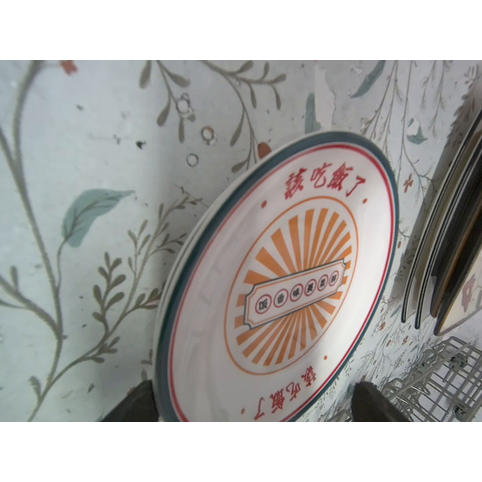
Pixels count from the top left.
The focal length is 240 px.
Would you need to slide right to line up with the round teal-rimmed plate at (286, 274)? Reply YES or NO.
YES
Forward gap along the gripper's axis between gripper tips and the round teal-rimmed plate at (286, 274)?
5.6 cm
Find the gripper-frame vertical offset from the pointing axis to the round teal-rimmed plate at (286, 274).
up by 2.0 cm
